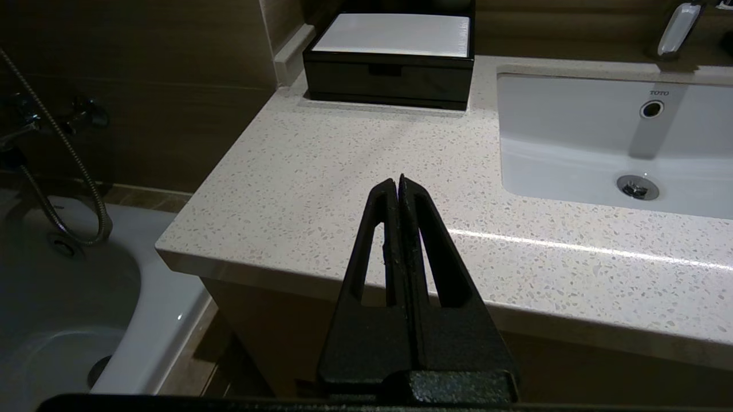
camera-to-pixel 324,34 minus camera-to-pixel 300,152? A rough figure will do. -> 3 inches
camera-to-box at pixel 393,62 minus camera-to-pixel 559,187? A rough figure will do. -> -4 inches
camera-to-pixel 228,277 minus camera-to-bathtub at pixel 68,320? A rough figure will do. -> -22 inches
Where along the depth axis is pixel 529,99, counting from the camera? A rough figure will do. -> 23 inches
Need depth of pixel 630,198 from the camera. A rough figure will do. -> 22 inches
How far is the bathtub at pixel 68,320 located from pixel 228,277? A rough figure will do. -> 33 inches
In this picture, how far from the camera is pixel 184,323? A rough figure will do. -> 22 inches
